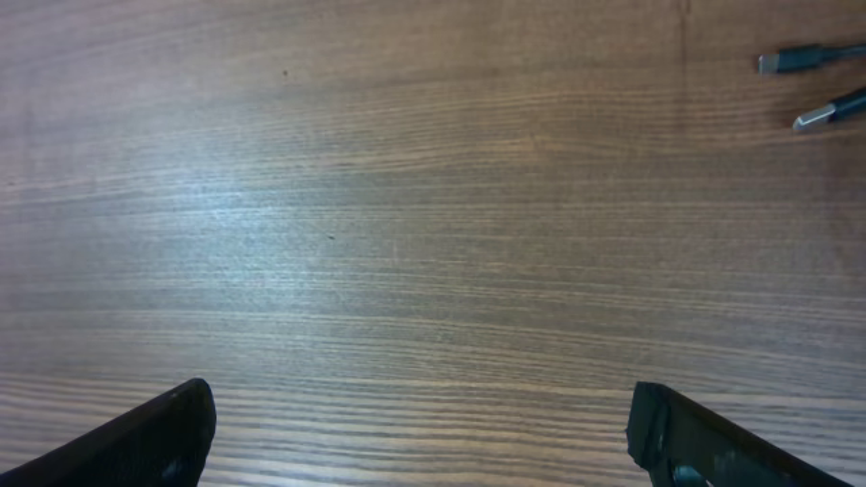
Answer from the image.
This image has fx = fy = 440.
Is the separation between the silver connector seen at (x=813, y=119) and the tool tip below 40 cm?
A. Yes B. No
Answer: A
